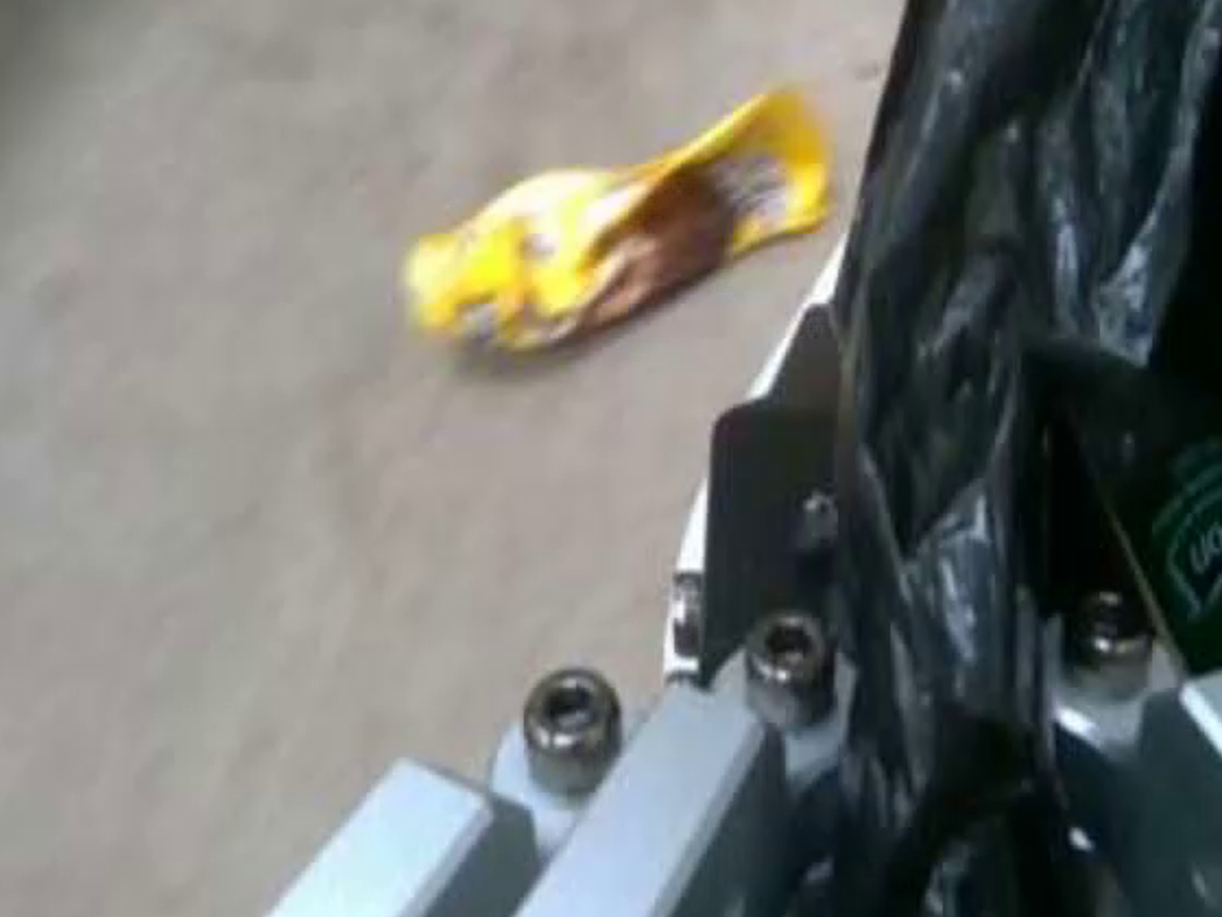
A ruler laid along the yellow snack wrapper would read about 188mm.
